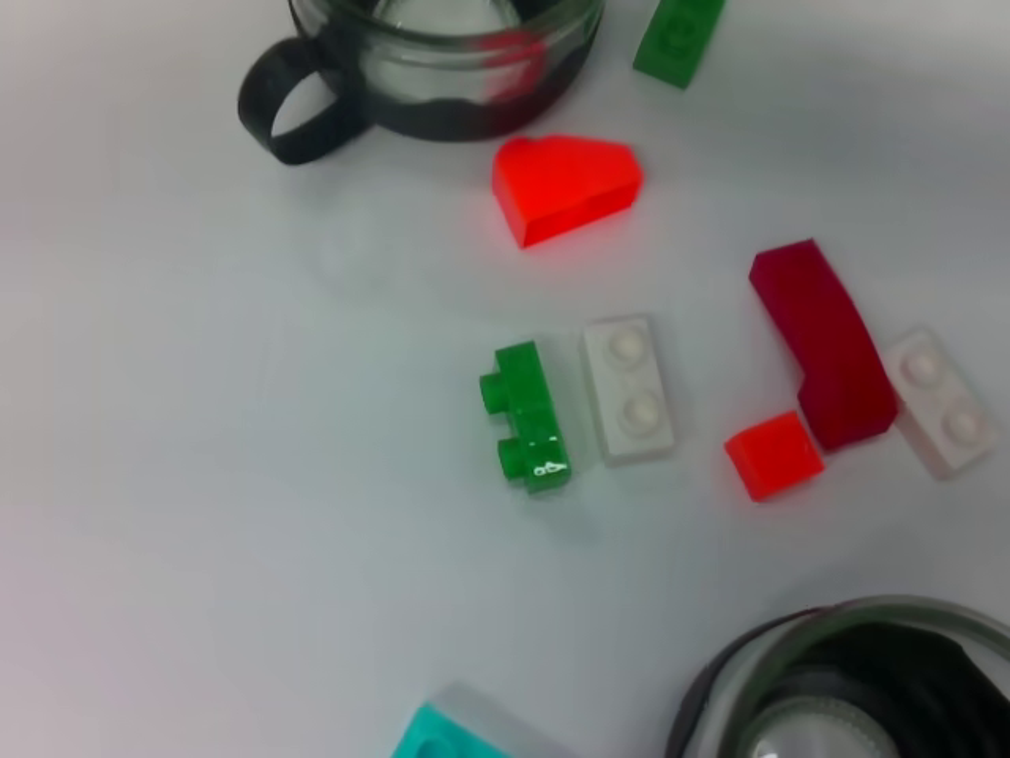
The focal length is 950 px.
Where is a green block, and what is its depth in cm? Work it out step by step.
Pixel: (524, 414)
Edges: (503, 349), (542, 489)
Span in the image = √((542 − 503)² + (489 − 349)²) = 145 px
Actual span ≈ 3.3 cm
Distance from the camera = focal length × actual span / span in the image = 950 × 3.3 / 145 = 21.6 cm
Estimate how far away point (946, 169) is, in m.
0.253
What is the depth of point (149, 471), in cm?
21.6
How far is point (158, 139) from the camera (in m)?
0.240
